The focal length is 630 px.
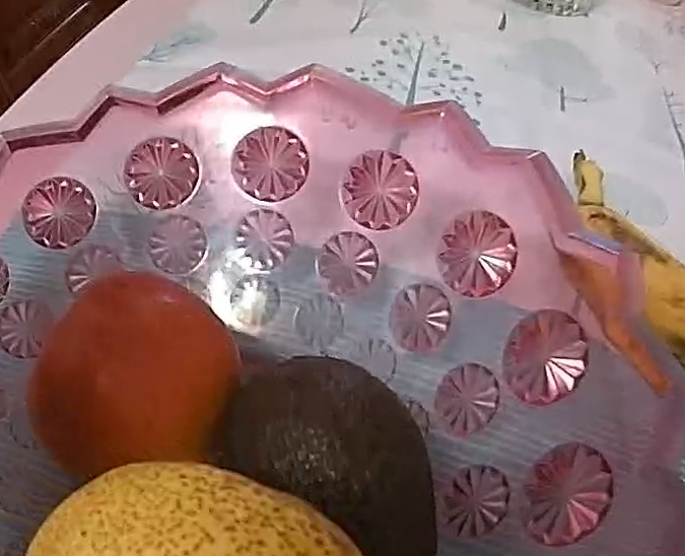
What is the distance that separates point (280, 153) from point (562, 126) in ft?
0.588

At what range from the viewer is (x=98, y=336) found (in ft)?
0.536

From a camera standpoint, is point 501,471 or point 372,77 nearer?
point 501,471

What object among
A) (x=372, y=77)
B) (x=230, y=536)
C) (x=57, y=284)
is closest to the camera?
(x=230, y=536)

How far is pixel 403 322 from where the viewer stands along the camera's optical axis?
0.217 meters

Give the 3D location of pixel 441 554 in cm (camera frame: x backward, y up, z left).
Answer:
(-16.5, -7.7, -3.1)

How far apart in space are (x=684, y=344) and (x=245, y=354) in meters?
0.174

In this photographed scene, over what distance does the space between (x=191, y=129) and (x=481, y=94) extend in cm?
18.3

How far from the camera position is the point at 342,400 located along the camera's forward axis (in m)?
0.161

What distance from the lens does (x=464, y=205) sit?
212mm

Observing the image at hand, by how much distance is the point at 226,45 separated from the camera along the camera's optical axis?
389mm

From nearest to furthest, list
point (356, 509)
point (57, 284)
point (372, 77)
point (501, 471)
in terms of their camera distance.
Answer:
point (356, 509) → point (501, 471) → point (57, 284) → point (372, 77)

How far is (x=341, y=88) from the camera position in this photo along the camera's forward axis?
0.228 m

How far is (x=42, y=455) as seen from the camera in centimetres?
19.8

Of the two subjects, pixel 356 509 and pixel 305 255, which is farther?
pixel 305 255

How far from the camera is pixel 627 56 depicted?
1.300 feet

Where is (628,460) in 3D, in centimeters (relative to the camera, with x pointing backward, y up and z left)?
(-14.6, -4.1, -7.7)

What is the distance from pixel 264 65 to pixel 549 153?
17.3cm

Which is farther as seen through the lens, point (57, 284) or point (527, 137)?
point (527, 137)

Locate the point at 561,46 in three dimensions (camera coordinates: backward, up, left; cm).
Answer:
(-39.4, 16.7, -15.6)

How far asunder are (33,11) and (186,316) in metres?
1.369

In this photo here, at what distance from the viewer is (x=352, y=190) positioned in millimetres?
231

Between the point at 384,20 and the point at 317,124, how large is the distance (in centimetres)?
21.6
